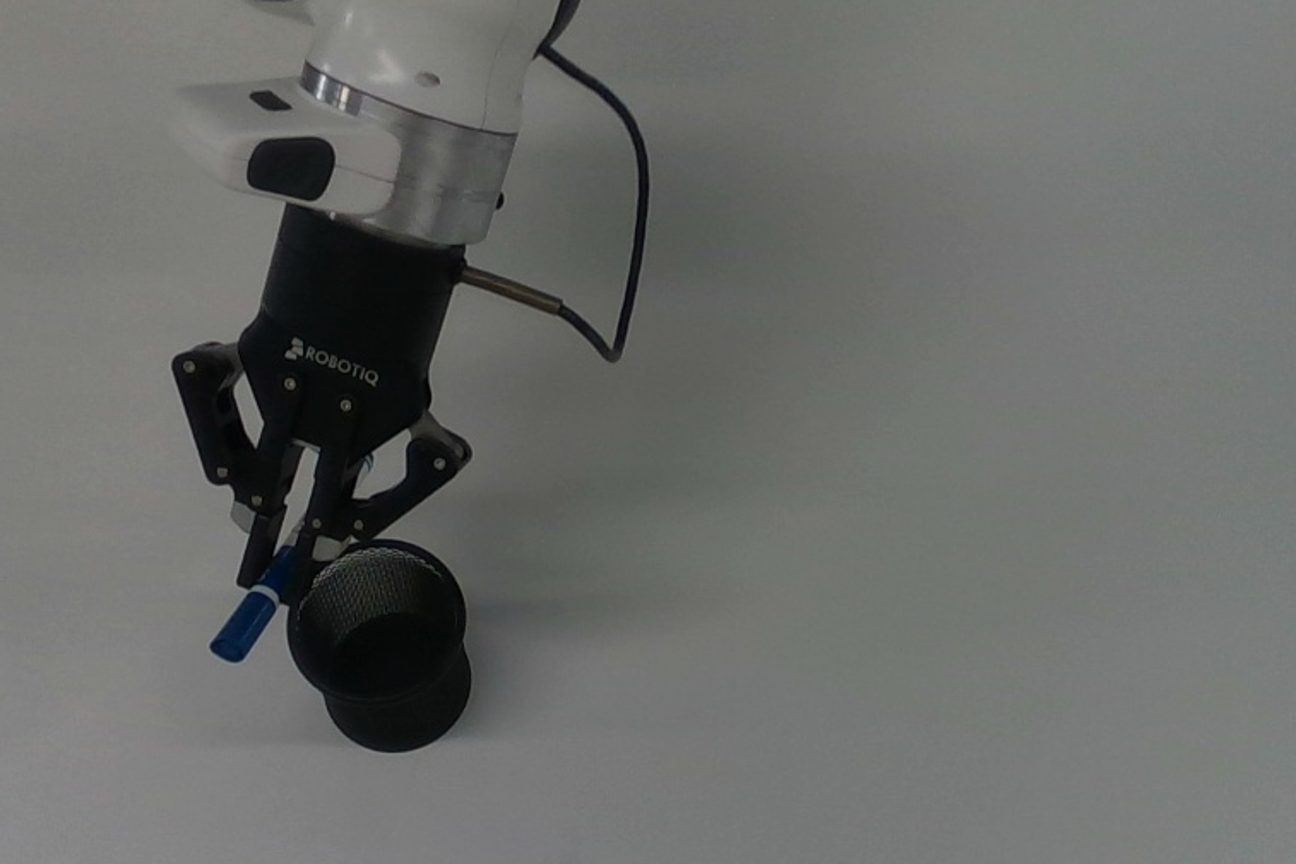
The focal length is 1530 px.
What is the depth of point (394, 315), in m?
0.611
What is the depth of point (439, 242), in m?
0.617
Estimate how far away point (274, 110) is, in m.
0.562
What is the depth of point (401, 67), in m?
0.568
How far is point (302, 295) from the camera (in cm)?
60.7
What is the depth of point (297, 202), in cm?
62.1
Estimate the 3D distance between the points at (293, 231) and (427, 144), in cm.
7.1
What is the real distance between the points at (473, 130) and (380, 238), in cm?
7.9
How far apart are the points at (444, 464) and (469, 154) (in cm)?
13.1
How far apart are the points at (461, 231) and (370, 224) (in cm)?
3.5
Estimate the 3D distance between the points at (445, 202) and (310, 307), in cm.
6.9
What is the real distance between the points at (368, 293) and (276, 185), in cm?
6.0
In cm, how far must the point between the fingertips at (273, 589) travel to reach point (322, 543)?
3.8
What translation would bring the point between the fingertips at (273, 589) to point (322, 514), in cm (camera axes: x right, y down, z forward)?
2.8, -3.4, -2.8
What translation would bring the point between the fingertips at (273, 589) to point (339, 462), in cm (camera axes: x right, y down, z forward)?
3.8, -5.6, -4.1
